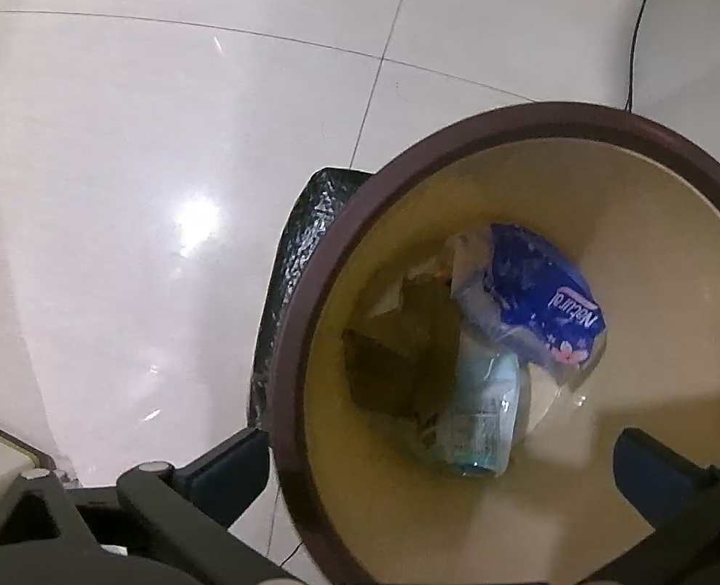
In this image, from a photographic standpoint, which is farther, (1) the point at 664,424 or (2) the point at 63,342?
(2) the point at 63,342

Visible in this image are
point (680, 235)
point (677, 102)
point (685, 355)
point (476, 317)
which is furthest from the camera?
point (677, 102)

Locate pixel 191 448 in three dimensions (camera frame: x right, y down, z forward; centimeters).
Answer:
(-23.8, 21.1, 70.9)

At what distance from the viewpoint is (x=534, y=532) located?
0.309 meters

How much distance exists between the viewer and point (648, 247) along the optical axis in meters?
0.283

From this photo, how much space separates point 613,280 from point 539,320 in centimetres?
6.0

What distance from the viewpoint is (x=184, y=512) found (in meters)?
0.083

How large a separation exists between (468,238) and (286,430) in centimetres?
21.4

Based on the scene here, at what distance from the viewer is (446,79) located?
0.709 meters

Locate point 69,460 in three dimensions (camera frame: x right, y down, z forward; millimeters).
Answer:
(-446, 243, 711)

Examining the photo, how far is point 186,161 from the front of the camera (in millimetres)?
710

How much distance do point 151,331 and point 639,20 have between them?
2.811 feet

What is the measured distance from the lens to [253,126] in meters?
0.710

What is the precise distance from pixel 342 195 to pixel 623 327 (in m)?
0.251

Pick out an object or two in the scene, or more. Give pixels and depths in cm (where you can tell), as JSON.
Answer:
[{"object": "pale blue packet", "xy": [483, 419], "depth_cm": 40.3}, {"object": "thin cable", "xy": [636, 29]}, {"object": "black textured bag", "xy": [296, 251]}, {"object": "blue flowered plastic wrapper", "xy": [544, 308], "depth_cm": 36.9}]

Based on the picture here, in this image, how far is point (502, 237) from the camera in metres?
0.364

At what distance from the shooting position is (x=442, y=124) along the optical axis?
70.9 cm

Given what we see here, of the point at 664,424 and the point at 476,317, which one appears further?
the point at 476,317
